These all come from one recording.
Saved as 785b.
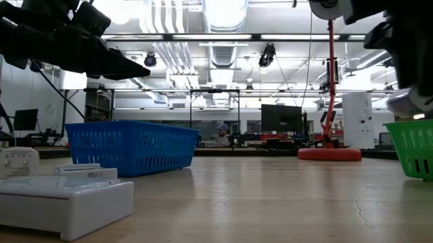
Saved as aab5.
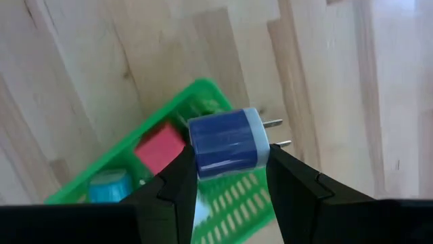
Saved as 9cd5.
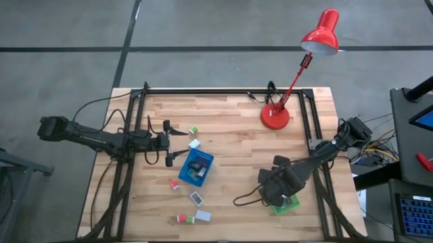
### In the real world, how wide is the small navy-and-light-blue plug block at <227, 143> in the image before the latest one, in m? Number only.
0.033

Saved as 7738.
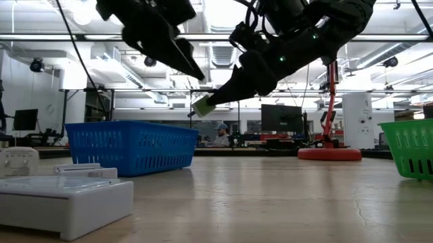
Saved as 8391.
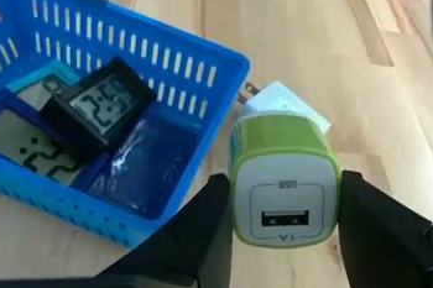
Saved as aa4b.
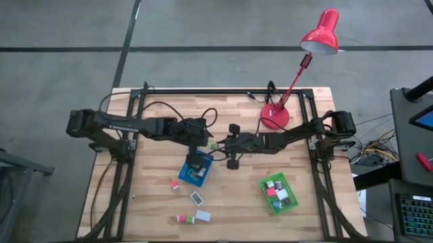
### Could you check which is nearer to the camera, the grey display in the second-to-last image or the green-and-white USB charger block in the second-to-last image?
green-and-white USB charger block

